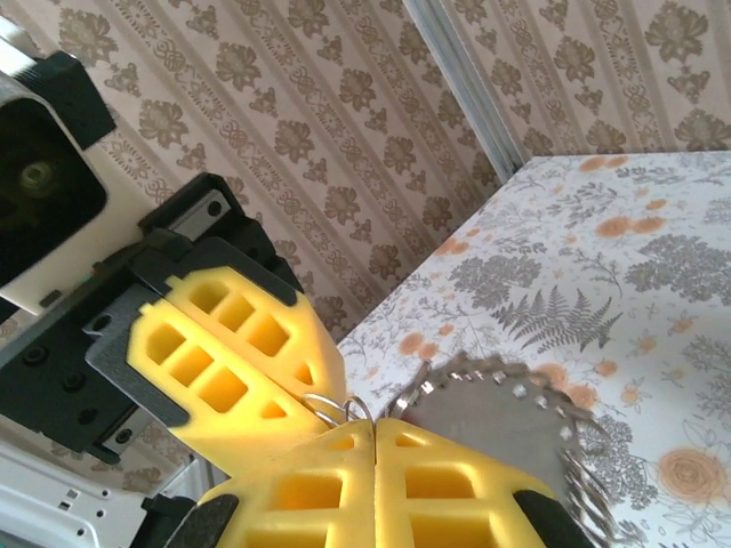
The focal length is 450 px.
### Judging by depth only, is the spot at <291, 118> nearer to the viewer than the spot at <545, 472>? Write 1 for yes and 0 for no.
0

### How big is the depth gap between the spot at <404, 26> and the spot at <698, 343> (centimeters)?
Around 37.5 cm.

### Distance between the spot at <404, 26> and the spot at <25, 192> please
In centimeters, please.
Around 78.7 cm.

